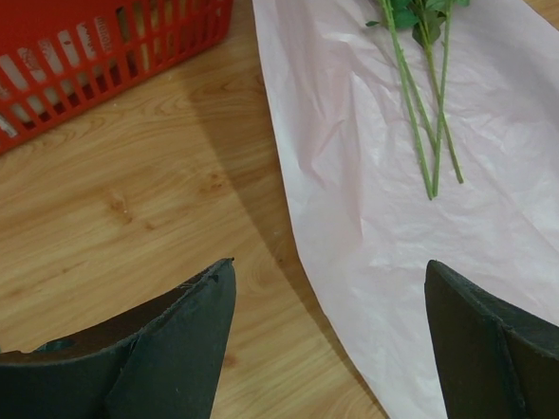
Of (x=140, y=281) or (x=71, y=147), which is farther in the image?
(x=71, y=147)

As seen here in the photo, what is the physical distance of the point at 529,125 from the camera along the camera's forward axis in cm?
47.7

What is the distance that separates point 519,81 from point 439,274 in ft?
1.675

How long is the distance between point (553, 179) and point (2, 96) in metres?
0.551

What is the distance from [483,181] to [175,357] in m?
0.445

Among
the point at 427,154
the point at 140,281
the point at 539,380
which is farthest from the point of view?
the point at 427,154

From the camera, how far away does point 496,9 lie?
0.566 metres

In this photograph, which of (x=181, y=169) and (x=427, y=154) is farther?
(x=427, y=154)

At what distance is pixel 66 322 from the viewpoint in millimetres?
357

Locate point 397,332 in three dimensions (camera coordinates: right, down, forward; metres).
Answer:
(0.110, 0.115, 0.369)

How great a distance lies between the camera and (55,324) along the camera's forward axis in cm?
35.6

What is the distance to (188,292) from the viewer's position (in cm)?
11.0

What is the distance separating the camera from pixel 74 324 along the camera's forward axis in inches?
14.06

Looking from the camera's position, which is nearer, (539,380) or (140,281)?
(539,380)

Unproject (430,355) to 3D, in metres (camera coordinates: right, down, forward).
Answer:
(0.140, 0.137, 0.363)

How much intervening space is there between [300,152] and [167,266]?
0.518 feet

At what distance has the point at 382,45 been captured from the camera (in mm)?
508

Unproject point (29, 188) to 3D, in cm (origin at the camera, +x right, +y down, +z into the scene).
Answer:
(-22.3, -1.9, 39.9)

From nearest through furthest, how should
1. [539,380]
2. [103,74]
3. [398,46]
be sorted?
[539,380]
[103,74]
[398,46]

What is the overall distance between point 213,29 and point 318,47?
11.9 cm

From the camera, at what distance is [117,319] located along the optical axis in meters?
0.095

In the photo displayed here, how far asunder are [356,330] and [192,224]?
0.597ft

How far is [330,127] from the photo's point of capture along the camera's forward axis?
1.342 feet
